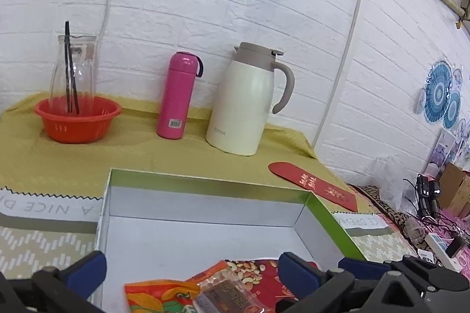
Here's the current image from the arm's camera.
Suppose the orange basket at [78, 120] gets flicked horizontally so it crosses the whole picture before leaving. Does it go right or left?

Right.

Which half of the picture (left or right) would you mask so that the part of the orange basket at [78, 120] disappears?

Left.

